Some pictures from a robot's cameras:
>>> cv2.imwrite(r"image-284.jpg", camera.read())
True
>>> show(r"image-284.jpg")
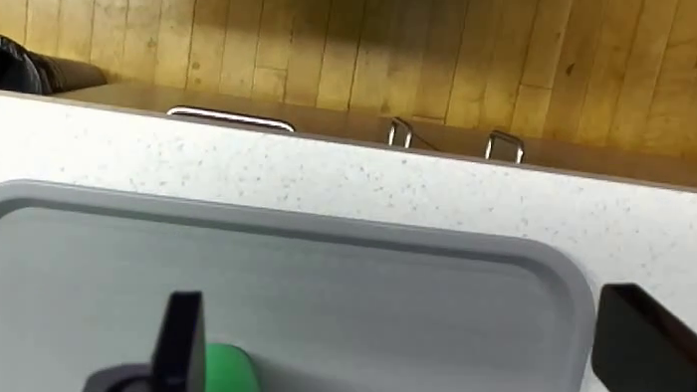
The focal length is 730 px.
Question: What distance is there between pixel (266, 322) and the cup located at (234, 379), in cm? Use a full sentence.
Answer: The distance separating pixel (266, 322) and the cup located at (234, 379) is roughly 4.6 cm.

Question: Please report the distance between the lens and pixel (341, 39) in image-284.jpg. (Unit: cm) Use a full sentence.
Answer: The camera sees pixel (341, 39) in image-284.jpg at a depth of 140.2 cm.

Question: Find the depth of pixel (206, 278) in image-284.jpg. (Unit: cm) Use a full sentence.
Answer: The distance between the camera and pixel (206, 278) in image-284.jpg comes out to 45.9 cm.

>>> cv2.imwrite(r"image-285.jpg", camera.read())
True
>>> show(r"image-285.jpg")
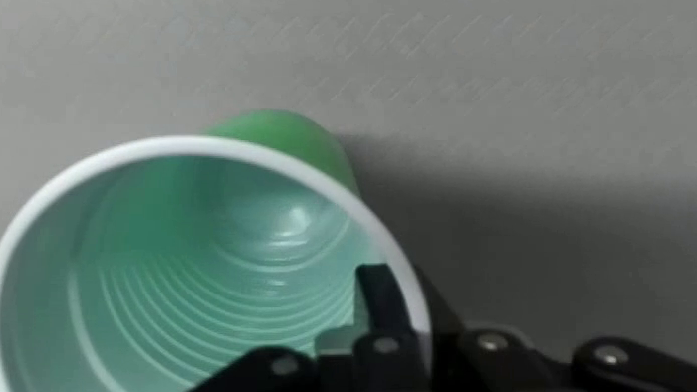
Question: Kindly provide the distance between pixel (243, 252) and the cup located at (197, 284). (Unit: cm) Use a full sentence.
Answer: The actual distance between pixel (243, 252) and the cup located at (197, 284) is close to 2.6 cm.

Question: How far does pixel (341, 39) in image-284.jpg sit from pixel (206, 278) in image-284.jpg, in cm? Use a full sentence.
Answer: Measured in 3D, the distance from pixel (206, 278) in image-284.jpg to pixel (341, 39) in image-284.jpg is 100.8 cm.

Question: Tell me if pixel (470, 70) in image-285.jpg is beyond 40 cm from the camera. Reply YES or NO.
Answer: NO.

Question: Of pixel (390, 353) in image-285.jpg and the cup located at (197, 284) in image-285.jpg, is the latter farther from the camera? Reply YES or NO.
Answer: YES.

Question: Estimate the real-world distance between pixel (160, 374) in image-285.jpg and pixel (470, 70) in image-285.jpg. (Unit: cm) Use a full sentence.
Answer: A straight line from pixel (160, 374) in image-285.jpg to pixel (470, 70) in image-285.jpg would be 17.0 cm long.

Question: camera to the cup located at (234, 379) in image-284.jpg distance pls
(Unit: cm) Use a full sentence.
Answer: The photo places the cup located at (234, 379) in image-284.jpg at a depth of 43.7 cm.

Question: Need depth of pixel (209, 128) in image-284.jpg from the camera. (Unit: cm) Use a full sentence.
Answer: The distance between the lens and pixel (209, 128) in image-284.jpg is 44.5 cm.

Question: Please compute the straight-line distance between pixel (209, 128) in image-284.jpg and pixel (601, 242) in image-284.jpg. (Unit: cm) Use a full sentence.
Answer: As the crow flies, pixel (209, 128) in image-284.jpg to pixel (601, 242) in image-284.jpg is 25.6 cm.

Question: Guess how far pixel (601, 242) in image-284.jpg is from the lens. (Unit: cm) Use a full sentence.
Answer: The camera sees pixel (601, 242) in image-284.jpg at a depth of 48.0 cm.

